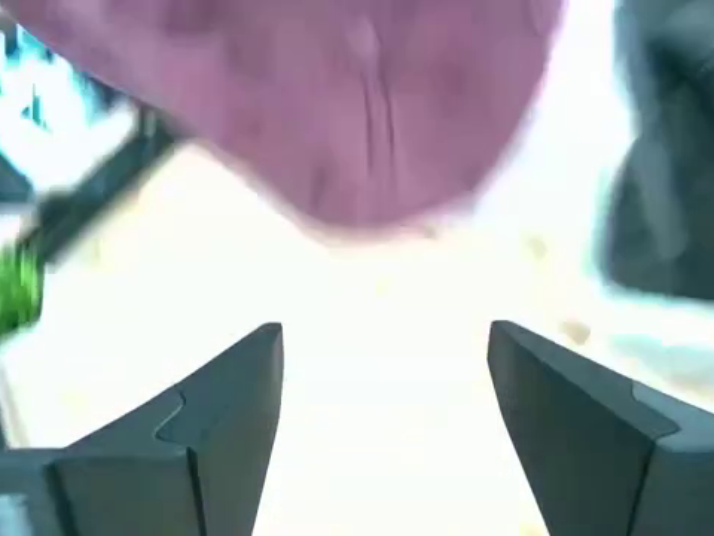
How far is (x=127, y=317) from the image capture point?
51.9 centimetres

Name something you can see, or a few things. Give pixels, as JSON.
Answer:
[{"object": "hat", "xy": [325, 104]}]

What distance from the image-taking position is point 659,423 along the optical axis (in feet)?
0.202

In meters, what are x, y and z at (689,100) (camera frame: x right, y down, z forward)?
(0.192, -0.097, 0.278)

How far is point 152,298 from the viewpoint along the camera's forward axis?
51.8cm

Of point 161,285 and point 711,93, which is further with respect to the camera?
point 161,285

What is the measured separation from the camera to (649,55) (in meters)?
0.292

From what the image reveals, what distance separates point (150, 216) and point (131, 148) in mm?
126

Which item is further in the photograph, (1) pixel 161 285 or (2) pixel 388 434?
(1) pixel 161 285

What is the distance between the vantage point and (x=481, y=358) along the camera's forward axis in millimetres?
360

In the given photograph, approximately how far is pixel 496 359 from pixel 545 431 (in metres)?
0.022

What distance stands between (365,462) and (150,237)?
374 millimetres

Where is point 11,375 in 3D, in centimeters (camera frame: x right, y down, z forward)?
(-39.5, 12.3, 54.2)

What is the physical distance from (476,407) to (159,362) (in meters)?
0.307

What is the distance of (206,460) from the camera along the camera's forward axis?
62mm

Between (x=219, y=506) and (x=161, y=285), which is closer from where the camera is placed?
(x=219, y=506)

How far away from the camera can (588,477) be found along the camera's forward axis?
0.231ft

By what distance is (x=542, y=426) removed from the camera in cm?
8.3
